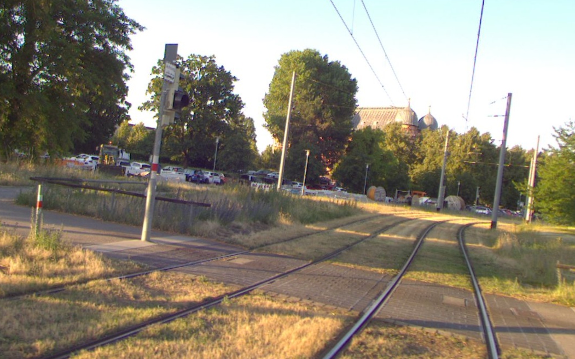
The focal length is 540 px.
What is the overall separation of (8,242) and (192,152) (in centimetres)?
6232

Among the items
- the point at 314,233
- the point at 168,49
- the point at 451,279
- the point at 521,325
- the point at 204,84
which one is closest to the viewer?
the point at 521,325

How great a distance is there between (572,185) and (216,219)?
36.9m

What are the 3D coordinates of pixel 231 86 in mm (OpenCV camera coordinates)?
(-7770, -12262, 72930)

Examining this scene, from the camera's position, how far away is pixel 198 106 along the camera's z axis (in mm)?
72196

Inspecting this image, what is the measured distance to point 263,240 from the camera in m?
13.4

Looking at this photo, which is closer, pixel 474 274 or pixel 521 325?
pixel 521 325

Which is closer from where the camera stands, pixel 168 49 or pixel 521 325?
pixel 521 325

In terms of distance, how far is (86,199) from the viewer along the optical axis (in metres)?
13.8

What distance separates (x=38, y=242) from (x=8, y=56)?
18158mm

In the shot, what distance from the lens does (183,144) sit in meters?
68.9

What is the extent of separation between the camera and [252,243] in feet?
41.3

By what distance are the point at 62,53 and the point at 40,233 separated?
17172 millimetres

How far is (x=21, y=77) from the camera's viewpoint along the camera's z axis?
920 inches

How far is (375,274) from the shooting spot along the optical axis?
35.4 ft

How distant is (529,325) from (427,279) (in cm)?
318

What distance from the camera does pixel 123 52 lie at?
27.7 m

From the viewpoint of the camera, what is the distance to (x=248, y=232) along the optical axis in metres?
14.7

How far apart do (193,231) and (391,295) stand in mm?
5385

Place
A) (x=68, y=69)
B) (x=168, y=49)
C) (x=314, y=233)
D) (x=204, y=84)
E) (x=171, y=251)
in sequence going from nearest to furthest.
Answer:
(x=171, y=251) < (x=168, y=49) < (x=314, y=233) < (x=68, y=69) < (x=204, y=84)

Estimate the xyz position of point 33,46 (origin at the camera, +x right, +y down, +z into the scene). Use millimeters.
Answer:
(-12038, -6079, 24383)

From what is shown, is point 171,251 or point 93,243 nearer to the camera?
point 93,243

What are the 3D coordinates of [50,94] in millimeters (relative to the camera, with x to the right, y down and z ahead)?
(-12170, -4213, 26513)
